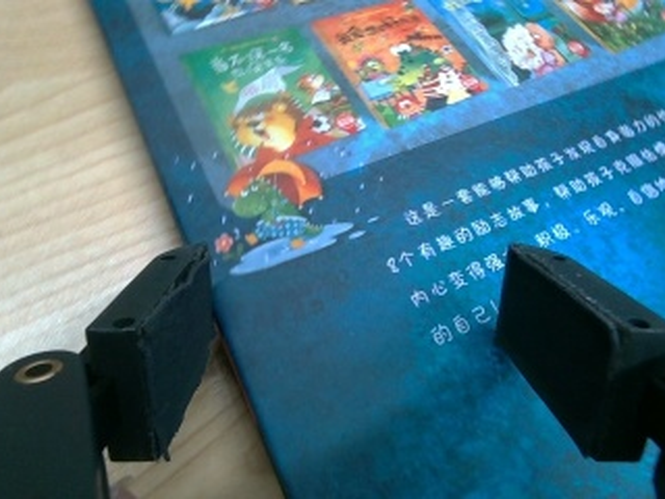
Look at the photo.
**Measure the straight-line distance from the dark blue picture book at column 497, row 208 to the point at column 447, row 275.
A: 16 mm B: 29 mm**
B

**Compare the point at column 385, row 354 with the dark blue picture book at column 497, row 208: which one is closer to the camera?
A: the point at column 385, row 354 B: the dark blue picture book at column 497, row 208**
A

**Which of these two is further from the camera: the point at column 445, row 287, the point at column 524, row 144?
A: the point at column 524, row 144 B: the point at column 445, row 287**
A

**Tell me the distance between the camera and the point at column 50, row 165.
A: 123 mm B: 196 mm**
A

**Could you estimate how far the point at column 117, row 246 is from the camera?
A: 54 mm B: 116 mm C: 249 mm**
B

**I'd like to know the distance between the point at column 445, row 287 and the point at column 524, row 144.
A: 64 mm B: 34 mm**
A

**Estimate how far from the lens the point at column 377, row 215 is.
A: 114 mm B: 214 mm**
A

